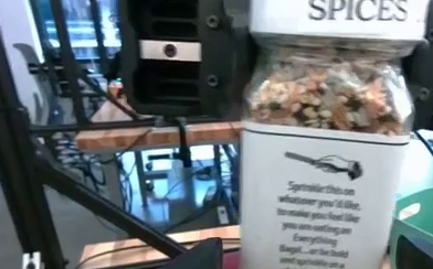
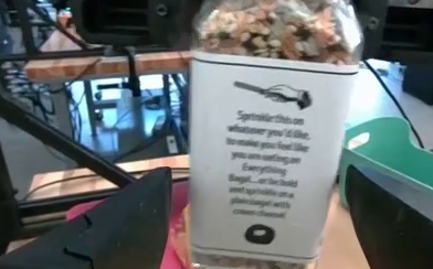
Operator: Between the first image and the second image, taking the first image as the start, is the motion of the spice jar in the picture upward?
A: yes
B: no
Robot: A: yes
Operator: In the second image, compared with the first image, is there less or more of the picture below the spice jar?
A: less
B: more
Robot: B: more
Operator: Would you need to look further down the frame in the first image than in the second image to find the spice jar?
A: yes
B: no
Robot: A: yes
